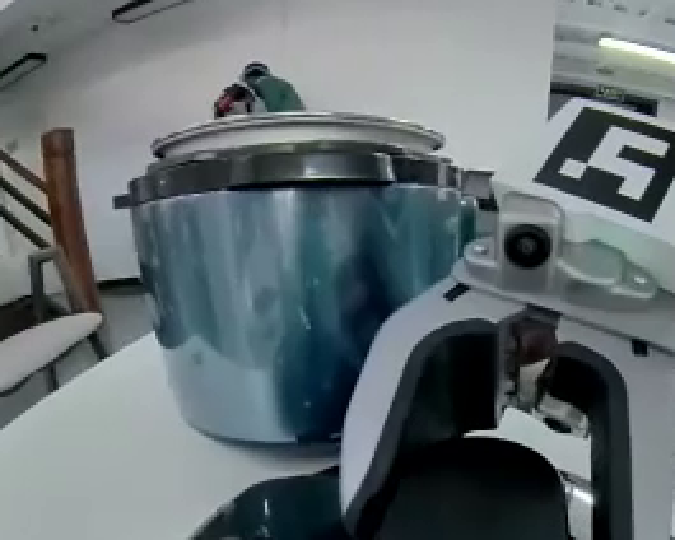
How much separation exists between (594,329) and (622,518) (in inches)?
2.84

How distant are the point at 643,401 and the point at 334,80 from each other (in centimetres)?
335.5

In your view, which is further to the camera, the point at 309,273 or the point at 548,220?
the point at 309,273

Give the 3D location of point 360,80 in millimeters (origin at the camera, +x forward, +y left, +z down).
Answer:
(3042, -111, -1431)

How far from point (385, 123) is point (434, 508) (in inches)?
8.33

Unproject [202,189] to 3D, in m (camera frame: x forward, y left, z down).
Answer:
(0.222, 0.072, -0.044)

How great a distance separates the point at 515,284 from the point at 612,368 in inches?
2.00

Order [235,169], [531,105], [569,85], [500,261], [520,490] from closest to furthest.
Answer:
[520,490], [500,261], [235,169], [531,105], [569,85]

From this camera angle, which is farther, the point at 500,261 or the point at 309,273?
the point at 309,273

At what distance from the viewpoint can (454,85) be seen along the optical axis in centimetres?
282.9

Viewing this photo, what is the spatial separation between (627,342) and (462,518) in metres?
0.090

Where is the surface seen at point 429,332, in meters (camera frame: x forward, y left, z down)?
(0.143, -0.034, 0.023)

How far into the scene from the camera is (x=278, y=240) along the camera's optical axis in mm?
217

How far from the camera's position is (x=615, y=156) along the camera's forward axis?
0.438 feet

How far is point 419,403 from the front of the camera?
0.130 meters

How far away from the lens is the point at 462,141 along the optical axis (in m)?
2.863

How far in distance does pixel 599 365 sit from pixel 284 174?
17.2 cm

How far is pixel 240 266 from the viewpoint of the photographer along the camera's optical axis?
22.2cm

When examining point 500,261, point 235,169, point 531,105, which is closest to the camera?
point 500,261

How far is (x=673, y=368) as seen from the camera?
0.100m

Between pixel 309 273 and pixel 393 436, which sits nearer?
pixel 393 436

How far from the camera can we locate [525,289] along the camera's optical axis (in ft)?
0.464

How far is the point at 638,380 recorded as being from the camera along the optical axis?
100 mm
